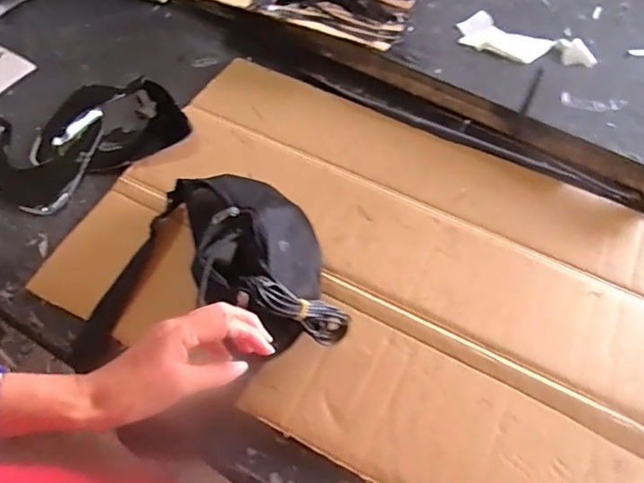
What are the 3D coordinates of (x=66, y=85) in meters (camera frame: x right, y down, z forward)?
(-0.442, -0.274, 0.920)

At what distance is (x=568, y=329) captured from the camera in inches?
25.28

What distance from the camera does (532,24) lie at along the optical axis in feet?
3.202

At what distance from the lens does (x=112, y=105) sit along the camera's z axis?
0.869 m

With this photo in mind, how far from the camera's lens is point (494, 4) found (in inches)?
39.50

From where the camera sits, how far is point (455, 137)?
2.638 feet

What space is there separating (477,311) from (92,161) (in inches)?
24.11

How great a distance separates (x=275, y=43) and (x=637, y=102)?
657 mm

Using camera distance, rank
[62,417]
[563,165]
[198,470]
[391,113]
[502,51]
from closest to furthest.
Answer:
1. [62,417]
2. [563,165]
3. [391,113]
4. [502,51]
5. [198,470]

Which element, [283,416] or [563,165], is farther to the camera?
[563,165]

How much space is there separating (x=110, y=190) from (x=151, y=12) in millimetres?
455

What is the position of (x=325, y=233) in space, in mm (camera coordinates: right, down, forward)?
(6, -11, 709)

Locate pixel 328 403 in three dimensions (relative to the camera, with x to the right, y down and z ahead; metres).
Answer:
(0.010, 0.186, 0.609)

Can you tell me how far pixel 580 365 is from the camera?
0.622m

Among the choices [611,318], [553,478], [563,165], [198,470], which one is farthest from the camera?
[198,470]

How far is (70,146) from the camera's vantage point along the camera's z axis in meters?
0.829

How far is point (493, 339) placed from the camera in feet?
2.119

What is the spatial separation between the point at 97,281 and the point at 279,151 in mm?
311

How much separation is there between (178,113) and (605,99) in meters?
0.740

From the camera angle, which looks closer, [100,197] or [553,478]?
[553,478]

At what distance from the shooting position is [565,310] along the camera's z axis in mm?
653

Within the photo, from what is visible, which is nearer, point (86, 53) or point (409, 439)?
point (409, 439)

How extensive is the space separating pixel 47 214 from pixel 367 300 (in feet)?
1.569
